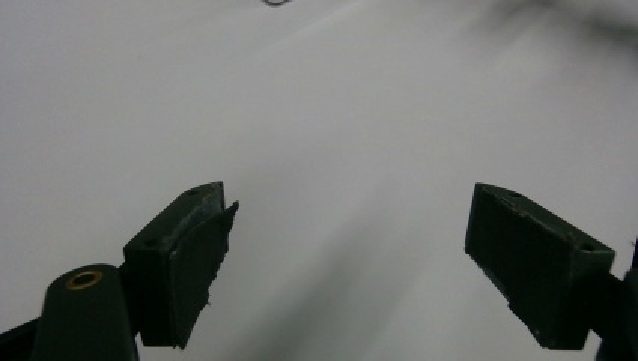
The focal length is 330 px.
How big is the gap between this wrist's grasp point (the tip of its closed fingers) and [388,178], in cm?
10.3

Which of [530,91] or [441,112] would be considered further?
[530,91]

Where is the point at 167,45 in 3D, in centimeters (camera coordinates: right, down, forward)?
(-11.6, -10.3, 24.8)

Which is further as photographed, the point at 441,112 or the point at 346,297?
the point at 441,112

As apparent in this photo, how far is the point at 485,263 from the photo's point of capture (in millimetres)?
87

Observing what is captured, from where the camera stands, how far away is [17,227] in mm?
162

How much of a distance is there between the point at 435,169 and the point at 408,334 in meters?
0.11

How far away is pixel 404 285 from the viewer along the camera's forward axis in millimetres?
173

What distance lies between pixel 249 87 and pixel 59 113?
0.12 metres

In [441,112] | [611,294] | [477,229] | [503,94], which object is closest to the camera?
[611,294]

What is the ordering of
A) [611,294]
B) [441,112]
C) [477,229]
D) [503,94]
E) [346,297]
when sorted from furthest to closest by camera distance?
[503,94]
[441,112]
[346,297]
[477,229]
[611,294]

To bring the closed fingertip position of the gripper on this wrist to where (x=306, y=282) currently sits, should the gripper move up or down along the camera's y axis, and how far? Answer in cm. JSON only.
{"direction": "down", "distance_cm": 4.4}

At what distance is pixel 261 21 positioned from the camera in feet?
0.92

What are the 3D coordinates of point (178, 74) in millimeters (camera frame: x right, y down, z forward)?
(-101, -77, 234)

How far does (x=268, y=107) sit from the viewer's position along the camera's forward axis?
228 millimetres

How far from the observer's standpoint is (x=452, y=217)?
0.20 meters

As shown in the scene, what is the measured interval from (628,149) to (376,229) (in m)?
0.23

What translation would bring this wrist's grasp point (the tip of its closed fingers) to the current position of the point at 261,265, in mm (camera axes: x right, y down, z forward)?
(-39, 36, 55)

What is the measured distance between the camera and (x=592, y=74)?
0.998 feet

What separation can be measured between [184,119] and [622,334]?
22.1 cm

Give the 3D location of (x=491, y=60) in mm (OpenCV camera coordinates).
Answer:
(156, -109, 294)

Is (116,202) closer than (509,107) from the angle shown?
Yes

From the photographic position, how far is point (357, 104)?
241 millimetres

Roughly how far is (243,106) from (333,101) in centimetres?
6.5

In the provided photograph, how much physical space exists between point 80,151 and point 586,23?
1.598 ft

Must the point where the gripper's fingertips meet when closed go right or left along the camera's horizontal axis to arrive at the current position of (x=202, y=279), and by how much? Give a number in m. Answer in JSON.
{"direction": "left", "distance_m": 0.038}

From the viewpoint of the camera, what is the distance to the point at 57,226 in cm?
16.5
